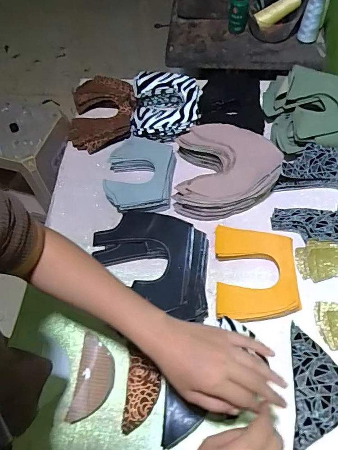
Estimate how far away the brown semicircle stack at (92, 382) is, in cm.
51.7
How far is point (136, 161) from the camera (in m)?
0.66
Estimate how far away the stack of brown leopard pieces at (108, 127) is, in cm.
76.5
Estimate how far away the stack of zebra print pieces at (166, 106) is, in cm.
73.9
